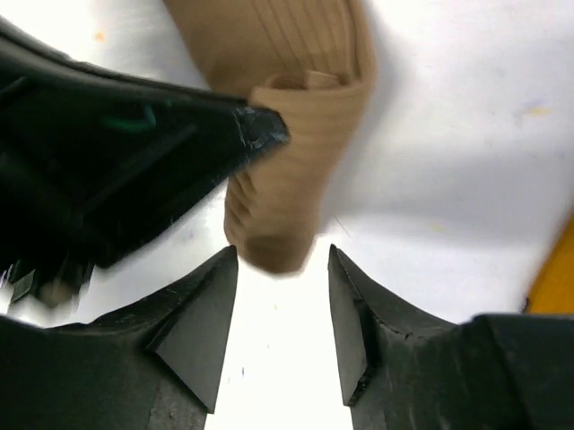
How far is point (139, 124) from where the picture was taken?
0.119 metres

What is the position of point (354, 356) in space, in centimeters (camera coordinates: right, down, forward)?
(1.4, 3.5, 8.4)

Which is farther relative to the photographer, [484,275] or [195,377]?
[484,275]

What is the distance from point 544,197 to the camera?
0.156 metres

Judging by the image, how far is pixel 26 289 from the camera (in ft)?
0.344

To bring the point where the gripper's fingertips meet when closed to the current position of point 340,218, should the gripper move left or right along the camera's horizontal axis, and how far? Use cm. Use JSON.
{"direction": "right", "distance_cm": 2.9}

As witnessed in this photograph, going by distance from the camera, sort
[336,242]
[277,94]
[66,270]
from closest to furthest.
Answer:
1. [66,270]
2. [277,94]
3. [336,242]

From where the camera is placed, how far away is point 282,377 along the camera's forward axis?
0.235 m

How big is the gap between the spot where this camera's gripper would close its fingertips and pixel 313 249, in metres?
0.051

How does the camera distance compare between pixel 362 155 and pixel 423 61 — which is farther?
pixel 362 155

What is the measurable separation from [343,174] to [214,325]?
0.100 m

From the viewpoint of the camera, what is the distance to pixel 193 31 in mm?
170

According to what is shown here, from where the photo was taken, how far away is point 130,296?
0.249 metres

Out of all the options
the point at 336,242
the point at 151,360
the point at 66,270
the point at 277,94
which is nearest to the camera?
the point at 151,360

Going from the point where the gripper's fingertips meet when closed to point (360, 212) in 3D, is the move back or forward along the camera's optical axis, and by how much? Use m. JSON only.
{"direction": "forward", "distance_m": 0.033}

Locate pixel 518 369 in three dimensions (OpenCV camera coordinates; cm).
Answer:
(2.0, 1.4, 3.1)

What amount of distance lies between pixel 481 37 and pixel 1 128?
17.4cm

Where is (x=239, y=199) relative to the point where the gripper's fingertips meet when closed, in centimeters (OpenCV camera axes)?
(-1.9, -2.5, 0.8)

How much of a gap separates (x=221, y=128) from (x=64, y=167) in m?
0.054

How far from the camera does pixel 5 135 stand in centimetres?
10.3

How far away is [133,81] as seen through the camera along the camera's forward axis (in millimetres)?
121

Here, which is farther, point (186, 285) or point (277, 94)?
point (277, 94)

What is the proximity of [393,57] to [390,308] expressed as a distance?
4.59 inches

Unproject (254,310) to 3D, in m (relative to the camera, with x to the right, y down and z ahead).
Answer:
(-0.025, 0.061, 0.222)

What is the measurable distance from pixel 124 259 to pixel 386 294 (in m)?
0.092

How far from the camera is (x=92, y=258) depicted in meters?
0.122

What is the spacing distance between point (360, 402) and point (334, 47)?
137 mm
